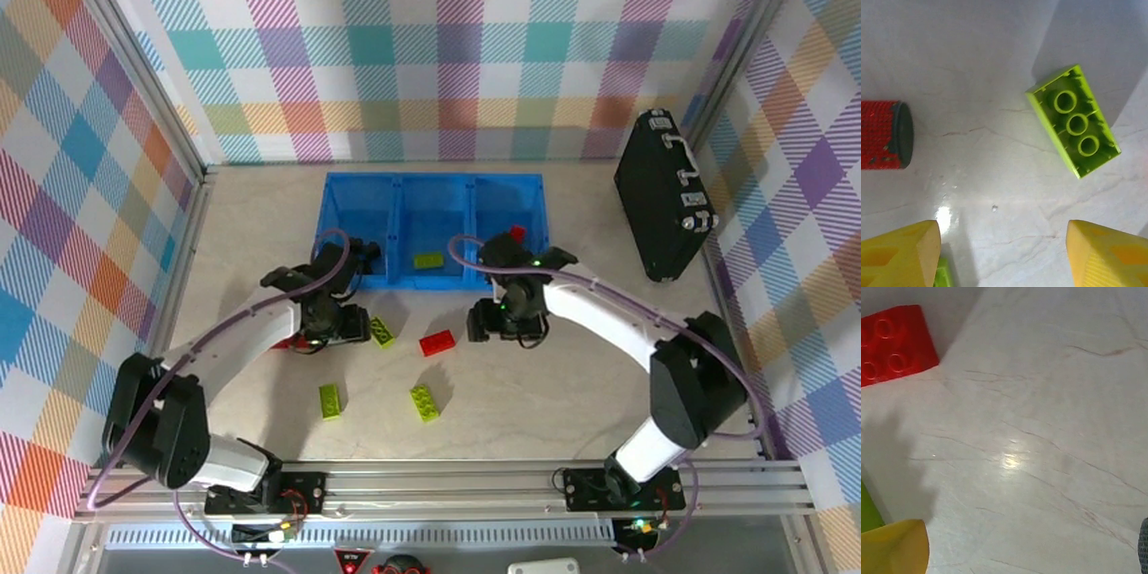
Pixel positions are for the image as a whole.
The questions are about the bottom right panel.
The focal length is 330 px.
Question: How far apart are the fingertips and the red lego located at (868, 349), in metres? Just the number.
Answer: 0.121

